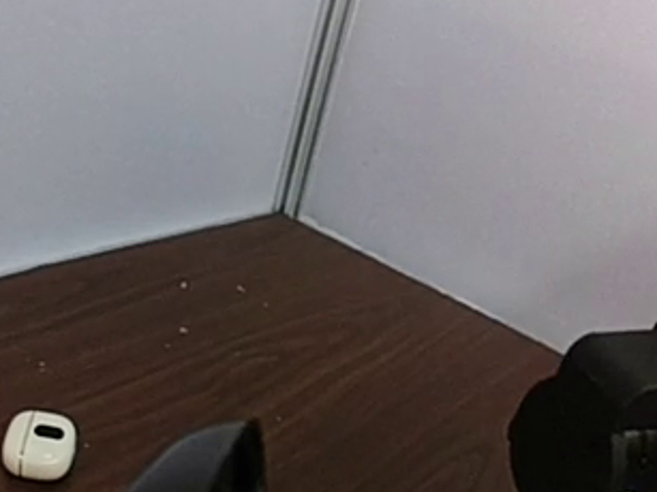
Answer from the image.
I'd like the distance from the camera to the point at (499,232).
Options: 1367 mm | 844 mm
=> 844 mm
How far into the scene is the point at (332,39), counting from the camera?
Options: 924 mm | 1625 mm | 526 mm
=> 924 mm
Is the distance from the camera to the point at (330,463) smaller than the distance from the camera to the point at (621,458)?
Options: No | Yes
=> No
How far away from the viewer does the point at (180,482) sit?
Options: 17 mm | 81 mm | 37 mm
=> 81 mm
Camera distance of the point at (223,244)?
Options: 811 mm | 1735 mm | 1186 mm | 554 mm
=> 811 mm
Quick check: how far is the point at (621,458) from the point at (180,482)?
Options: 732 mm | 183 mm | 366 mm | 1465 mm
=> 183 mm
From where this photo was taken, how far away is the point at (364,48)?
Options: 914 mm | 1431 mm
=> 914 mm
